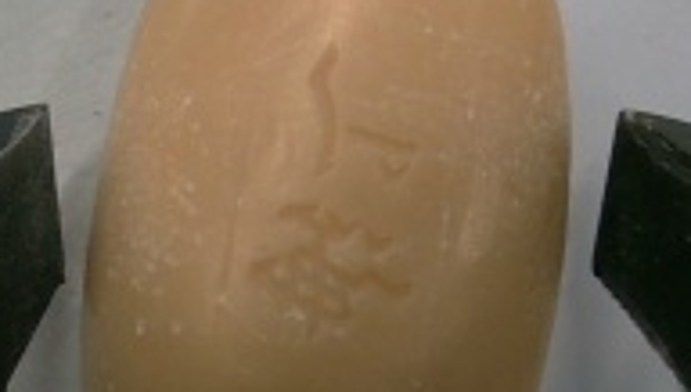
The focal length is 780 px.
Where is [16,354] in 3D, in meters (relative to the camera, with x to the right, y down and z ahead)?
(-0.036, 0.017, 0.083)

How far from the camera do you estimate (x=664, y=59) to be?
12.8 centimetres

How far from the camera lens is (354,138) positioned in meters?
0.082

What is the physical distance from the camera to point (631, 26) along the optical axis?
12.8cm

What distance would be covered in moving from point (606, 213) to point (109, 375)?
6.2cm

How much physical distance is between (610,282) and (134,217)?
0.192 ft

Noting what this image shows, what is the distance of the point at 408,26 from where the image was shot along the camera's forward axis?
87 mm

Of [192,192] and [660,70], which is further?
[660,70]

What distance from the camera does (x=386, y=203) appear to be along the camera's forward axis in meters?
0.082

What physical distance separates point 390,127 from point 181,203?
24mm

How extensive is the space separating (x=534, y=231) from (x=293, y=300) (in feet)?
0.095

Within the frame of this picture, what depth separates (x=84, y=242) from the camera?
98mm

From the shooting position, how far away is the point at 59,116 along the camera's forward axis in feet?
0.368

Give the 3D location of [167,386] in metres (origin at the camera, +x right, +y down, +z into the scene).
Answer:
(-0.018, 0.020, 0.080)

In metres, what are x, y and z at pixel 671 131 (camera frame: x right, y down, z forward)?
(0.038, -0.008, 0.094)

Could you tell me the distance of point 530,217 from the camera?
89 mm

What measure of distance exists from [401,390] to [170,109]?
3.9 cm

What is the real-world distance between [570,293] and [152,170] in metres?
0.067

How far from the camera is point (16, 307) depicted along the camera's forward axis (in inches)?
3.28

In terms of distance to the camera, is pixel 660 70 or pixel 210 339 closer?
pixel 210 339
